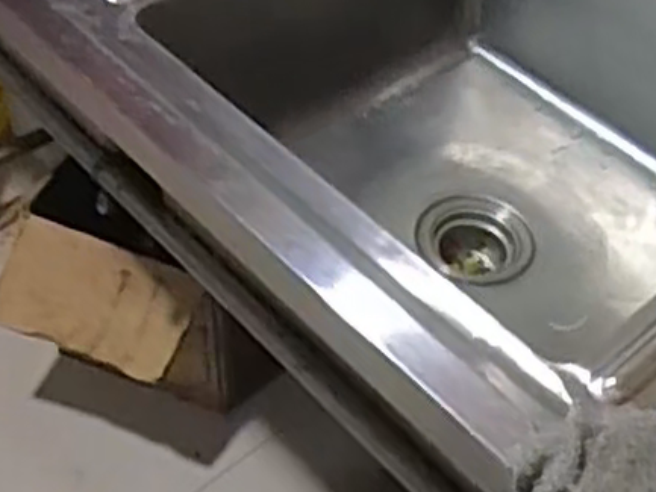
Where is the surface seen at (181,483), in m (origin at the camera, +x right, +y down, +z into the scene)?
(-0.198, 0.318, 1.420)

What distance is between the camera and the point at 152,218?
0.970 m

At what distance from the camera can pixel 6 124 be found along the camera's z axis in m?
1.801

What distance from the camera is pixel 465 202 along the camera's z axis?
40.92 inches

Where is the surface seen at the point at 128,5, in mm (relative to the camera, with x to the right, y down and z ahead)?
(-167, -201, 851)

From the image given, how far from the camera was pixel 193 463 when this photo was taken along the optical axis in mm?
1429

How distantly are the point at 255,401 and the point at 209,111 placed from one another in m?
0.742

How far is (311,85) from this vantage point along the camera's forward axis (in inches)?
40.93

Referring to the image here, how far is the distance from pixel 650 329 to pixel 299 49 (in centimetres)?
48.5

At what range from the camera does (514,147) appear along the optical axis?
1104 mm

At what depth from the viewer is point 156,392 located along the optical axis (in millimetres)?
1471

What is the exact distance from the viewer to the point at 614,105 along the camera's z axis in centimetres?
108.2

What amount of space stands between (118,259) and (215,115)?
0.557 metres

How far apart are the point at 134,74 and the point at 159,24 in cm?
13.8

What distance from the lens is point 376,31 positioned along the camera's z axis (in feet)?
3.378

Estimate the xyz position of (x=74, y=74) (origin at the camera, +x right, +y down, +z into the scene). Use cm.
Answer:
(-19.3, -13.1, 78.2)

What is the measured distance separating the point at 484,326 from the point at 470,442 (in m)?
0.086
